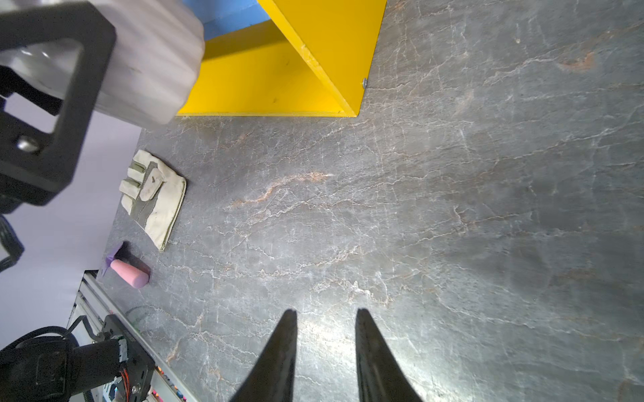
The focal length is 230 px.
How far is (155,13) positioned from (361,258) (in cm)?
22.7

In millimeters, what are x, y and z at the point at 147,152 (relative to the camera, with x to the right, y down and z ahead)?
(-395, -88, 505)

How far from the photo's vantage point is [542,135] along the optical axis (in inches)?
6.82

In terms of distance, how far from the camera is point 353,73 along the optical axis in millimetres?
234

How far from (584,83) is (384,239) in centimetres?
18.5

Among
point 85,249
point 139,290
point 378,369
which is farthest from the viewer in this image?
point 85,249

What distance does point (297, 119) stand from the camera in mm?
305

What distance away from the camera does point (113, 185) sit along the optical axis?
1.807 feet

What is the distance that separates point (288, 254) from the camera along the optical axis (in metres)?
0.268

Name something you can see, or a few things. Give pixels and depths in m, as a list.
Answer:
- work glove (156,198): 0.447 m

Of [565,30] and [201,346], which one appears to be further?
[201,346]

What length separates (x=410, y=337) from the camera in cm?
19.0

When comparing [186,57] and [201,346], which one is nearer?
[186,57]

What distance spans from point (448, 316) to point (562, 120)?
164 mm

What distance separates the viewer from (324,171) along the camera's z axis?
267mm

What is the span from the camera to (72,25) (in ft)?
0.334

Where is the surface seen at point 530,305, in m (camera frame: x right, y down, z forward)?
(0.145, 0.072, 0.158)

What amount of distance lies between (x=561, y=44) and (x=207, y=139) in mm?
459
